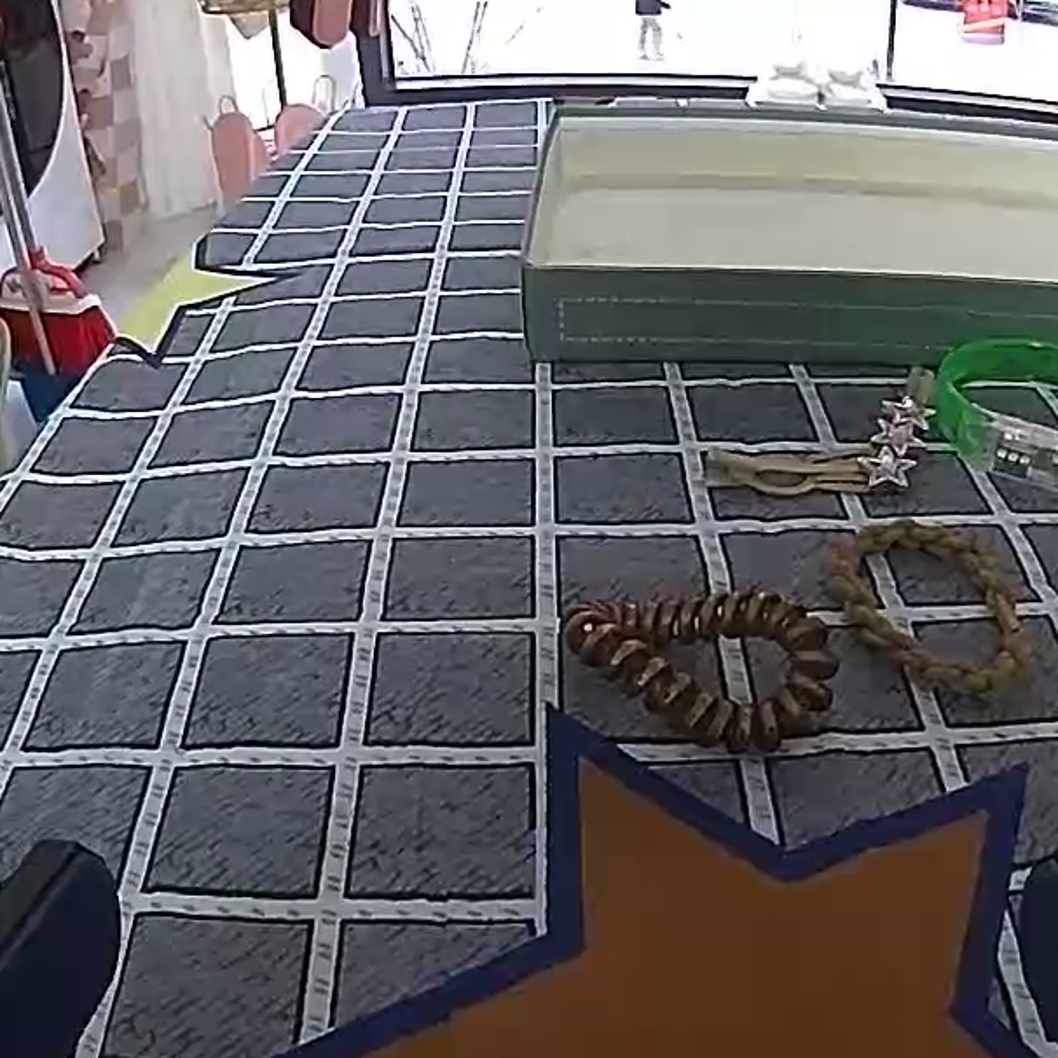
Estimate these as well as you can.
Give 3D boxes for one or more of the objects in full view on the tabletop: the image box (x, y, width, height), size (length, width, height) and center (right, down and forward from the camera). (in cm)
brown braided bracelet: [562, 590, 276, 164], [5.6, 3.7, 1.9], [3.9, 2.9, 23.2] cm

